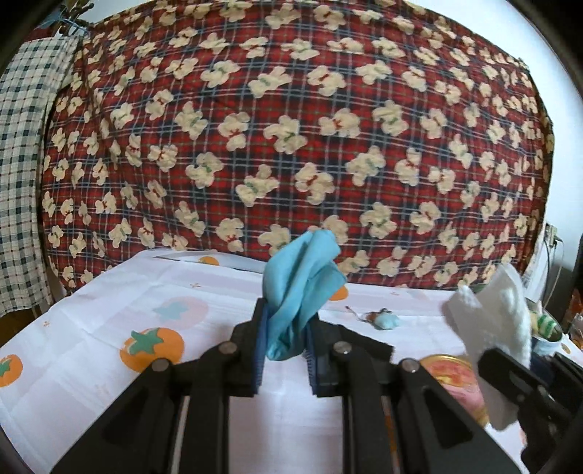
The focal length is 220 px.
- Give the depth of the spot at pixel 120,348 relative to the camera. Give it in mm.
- 187 mm
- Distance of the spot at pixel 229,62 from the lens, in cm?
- 32.4 cm
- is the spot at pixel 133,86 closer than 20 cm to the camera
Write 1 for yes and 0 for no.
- 0
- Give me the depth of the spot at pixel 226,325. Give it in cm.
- 28.5 cm
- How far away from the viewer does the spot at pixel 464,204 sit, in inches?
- 15.1 in
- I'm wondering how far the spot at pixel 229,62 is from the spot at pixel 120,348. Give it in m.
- 0.518 m
